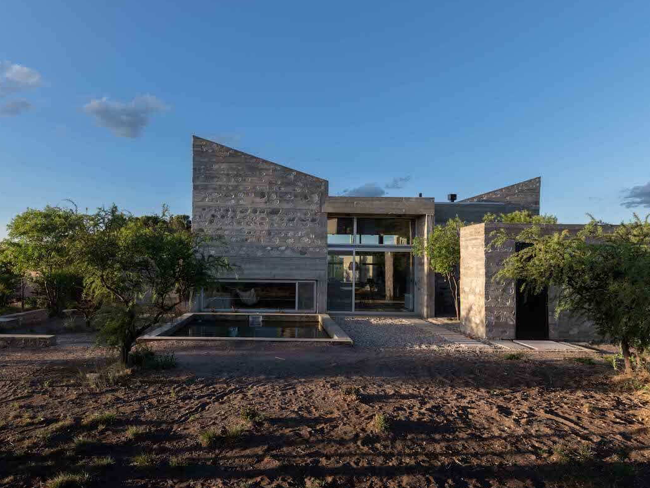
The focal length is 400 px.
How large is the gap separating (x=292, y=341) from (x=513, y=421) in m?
5.48

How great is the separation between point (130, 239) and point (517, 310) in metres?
10.4

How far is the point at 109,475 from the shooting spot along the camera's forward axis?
3481mm

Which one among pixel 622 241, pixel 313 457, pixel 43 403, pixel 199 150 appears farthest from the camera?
pixel 199 150

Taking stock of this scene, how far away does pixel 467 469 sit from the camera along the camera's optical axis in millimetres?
4077

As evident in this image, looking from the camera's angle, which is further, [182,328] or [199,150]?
[199,150]

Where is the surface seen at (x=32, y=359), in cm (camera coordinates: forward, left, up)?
(742, 599, -236)

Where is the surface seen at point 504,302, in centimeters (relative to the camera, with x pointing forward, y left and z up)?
(1186, -488, -165)

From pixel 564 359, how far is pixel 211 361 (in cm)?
744

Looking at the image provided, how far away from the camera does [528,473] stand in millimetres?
4085

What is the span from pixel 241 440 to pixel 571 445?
3.63 meters

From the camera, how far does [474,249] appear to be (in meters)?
12.5

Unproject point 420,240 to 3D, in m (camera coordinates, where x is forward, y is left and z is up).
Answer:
(17.34, -3.82, 0.10)

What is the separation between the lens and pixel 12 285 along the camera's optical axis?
14419mm

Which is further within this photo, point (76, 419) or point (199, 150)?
point (199, 150)

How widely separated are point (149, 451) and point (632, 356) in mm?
8187

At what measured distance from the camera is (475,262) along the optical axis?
12485mm

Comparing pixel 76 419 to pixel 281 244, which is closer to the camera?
pixel 76 419

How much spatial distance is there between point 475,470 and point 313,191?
1445 centimetres

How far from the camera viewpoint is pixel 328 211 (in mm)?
17711

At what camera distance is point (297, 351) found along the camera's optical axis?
9005 millimetres

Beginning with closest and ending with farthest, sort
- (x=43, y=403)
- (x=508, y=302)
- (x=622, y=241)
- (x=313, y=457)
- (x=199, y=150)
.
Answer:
1. (x=313, y=457)
2. (x=43, y=403)
3. (x=622, y=241)
4. (x=508, y=302)
5. (x=199, y=150)

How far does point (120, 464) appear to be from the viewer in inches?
145
